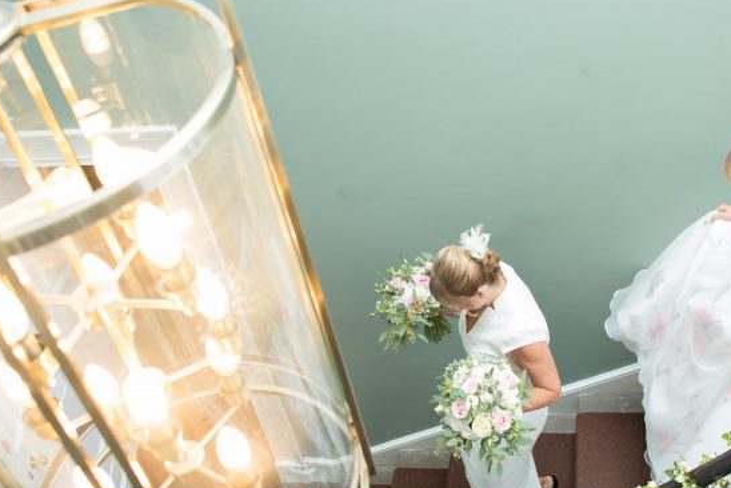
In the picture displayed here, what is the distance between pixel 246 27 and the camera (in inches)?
128

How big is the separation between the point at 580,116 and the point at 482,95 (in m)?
0.41

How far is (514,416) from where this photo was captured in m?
2.93

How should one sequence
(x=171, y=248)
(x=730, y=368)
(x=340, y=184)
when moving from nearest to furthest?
(x=171, y=248)
(x=730, y=368)
(x=340, y=184)

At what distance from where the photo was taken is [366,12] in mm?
3189

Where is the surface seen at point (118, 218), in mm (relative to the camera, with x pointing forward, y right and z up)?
(1418, -399, 40)

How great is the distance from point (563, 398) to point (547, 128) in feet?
4.88

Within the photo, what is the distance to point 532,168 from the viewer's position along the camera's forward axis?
349 cm

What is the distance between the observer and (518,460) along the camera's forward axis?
133 inches

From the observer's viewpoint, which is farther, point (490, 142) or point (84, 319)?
point (490, 142)

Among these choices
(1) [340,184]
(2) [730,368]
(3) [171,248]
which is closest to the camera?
(3) [171,248]

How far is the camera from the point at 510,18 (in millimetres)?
3128

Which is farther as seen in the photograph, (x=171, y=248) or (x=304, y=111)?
(x=304, y=111)

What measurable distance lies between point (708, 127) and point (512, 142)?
0.78 m

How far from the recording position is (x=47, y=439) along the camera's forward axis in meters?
1.31

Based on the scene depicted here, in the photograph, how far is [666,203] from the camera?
3487 mm

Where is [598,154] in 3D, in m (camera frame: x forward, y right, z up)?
(3.41, 0.96, 0.37)

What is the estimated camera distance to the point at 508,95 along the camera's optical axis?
3311 mm

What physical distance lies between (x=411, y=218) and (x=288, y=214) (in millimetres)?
2438

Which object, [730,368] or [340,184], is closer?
[730,368]

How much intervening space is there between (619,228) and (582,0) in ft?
3.39

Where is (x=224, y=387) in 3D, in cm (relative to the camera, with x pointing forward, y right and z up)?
(128, -21, -22)

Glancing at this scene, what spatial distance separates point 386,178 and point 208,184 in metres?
2.50
